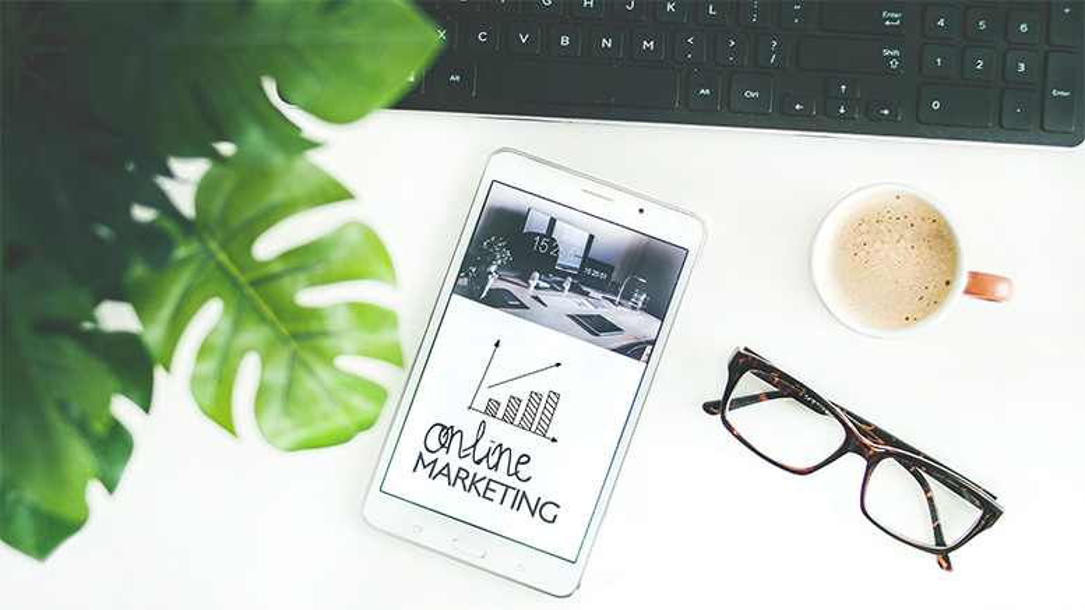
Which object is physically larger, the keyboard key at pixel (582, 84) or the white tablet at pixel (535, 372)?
The white tablet is bigger in reality.

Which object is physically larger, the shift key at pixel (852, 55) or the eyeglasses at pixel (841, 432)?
The eyeglasses is bigger in reality.

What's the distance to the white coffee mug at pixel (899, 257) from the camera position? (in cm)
About 50.6 centimeters from the camera.

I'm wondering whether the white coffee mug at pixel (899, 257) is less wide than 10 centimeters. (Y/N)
Y

